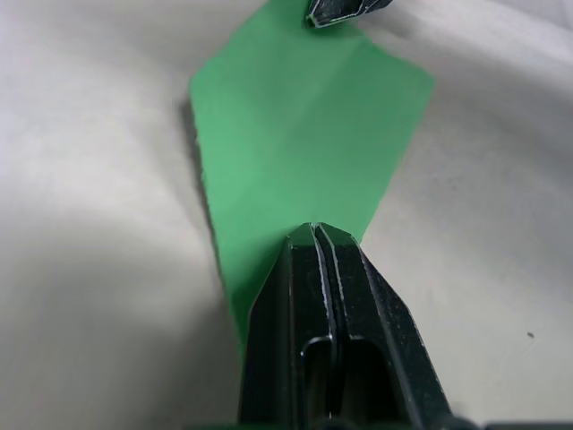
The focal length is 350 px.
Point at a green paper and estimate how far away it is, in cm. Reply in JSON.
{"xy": [309, 114], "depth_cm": 12.0}
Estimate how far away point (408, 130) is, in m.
0.131
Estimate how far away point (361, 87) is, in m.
0.133
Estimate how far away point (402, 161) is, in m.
0.124
